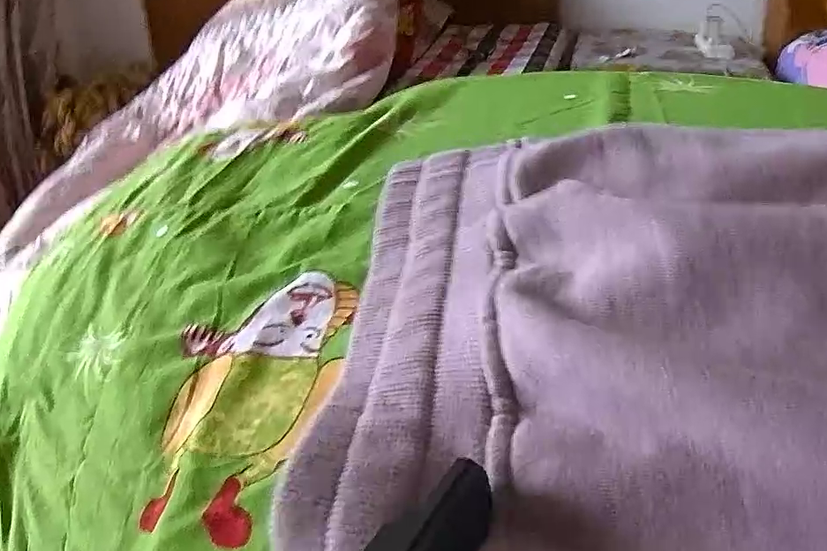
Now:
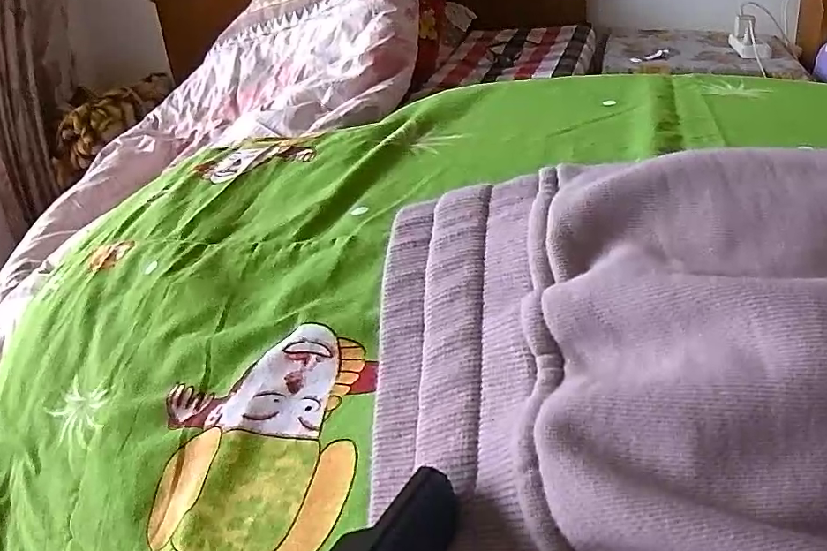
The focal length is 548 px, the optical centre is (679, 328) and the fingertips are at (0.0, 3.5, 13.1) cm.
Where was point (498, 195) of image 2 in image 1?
[475, 154]
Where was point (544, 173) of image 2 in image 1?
[511, 142]
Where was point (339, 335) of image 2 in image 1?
[337, 280]
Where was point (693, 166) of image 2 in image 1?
[626, 134]
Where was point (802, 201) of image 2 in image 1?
[706, 165]
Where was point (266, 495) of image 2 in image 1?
[272, 402]
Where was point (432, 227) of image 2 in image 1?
[420, 173]
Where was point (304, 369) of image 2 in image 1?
[307, 307]
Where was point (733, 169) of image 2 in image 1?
[654, 142]
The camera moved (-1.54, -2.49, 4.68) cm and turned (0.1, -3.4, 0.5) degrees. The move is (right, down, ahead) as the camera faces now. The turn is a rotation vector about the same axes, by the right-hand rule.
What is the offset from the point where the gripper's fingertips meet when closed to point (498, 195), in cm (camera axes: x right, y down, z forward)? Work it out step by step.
Match in image 1: (475, 154)
Lens distortion: too large to triangulate
Estimated depth ≈ 16.6 cm
Right of the camera ≈ -5.8 cm
Down from the camera ≈ -4.3 cm
Offset = (right, down, depth) - fingertips = (-5.8, -4.3, 16.6) - (0.0, 3.5, 13.1) = (-5.8, -7.8, 3.5) cm
Between the fingers? no
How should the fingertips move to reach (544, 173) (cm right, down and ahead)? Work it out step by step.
Match in image 1: (511, 142)
Lens distortion: too large to triangulate
Estimated depth ≈ 17.1 cm
Right of the camera ≈ -4.4 cm
Down from the camera ≈ -5.1 cm
Offset = (right, down, depth) - fingertips = (-4.4, -5.1, 17.1) - (0.0, 3.5, 13.1) = (-4.4, -8.6, 4.0) cm
Between the fingers? no
